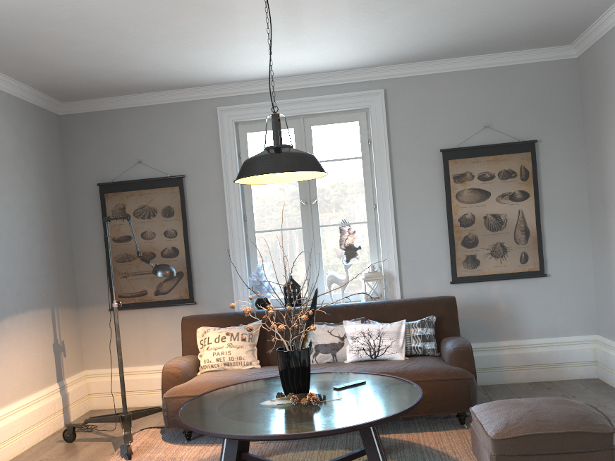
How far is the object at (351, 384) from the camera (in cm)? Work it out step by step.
Edge pixels: (333, 389), (365, 381)
True span ~ 19.2 cm
Span in pixels = sqrt((365 - 333)**2 + (389 - 381)**2) = 33 px
Focal length ~ 630 px
Distance from the camera = focal length * true span / span in pixels = 630 * 19.2 / 33 = 366.5 cm
